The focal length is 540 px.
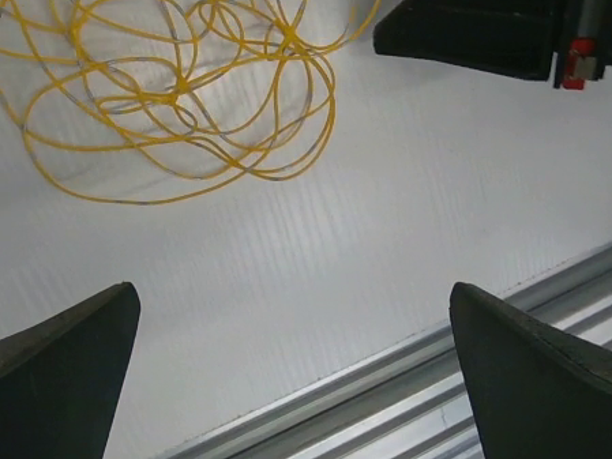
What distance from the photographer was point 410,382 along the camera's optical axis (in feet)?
1.102

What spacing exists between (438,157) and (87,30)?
18.8cm

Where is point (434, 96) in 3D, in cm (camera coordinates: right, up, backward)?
(6.9, 7.2, -29.0)

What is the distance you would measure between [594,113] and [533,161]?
5.3 centimetres

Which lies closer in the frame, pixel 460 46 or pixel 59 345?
pixel 59 345

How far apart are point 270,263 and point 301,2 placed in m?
0.129

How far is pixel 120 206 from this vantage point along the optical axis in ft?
0.800

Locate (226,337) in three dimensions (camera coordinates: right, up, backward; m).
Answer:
(-0.042, -0.057, -0.281)

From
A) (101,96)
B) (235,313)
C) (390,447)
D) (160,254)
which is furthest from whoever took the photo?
(390,447)

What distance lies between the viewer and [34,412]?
0.092 m

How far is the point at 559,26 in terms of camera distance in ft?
0.679

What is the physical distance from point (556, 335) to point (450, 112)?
0.703 ft

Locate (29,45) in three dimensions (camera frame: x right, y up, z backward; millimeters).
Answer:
(-113, 75, -215)

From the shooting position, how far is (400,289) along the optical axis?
1.031ft

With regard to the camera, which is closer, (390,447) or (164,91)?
(164,91)

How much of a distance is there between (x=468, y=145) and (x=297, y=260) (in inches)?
4.67

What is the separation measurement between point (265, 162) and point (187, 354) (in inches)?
4.19

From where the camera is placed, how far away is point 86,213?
23.9cm

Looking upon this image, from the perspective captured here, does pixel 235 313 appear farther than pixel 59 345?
Yes

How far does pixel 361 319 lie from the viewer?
310 mm

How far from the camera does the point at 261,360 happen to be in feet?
0.957

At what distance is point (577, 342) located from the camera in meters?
0.099

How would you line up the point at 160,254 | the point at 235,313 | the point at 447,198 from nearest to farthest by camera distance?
the point at 160,254 < the point at 235,313 < the point at 447,198
